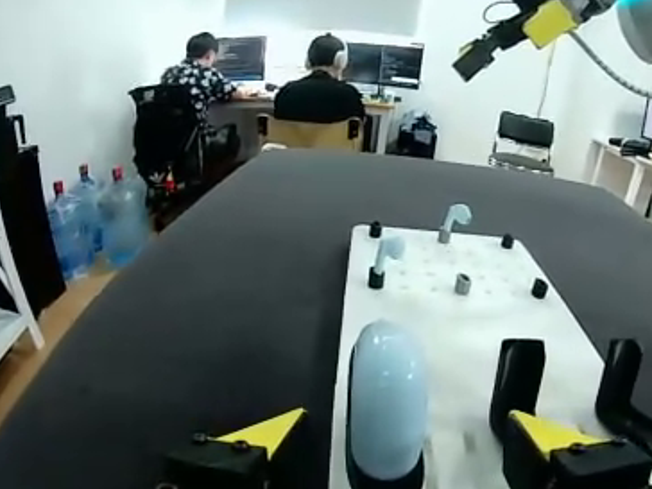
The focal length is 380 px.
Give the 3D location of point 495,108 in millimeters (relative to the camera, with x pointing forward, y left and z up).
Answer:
(2519, -1227, 1062)

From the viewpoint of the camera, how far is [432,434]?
0.471 ft

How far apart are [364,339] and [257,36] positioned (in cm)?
280.9

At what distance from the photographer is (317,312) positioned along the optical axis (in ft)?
0.789

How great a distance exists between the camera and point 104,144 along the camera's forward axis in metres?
2.045

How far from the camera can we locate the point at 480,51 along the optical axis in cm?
28.8

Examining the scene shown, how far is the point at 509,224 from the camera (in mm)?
382

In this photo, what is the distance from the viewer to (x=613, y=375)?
0.424 feet

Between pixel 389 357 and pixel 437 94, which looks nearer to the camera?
pixel 389 357

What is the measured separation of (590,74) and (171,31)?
319.6 centimetres

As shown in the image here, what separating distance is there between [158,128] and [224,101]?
477mm

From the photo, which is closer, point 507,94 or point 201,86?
point 201,86

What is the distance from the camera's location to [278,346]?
0.211 m

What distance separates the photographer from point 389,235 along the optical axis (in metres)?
0.327

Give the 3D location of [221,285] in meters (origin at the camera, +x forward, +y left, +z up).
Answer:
(0.268, 0.077, -0.029)

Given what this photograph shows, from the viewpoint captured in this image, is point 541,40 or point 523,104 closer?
point 541,40

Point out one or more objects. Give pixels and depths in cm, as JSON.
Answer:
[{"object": "case", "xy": [386, 398], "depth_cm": 10.1}]

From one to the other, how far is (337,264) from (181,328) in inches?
5.20
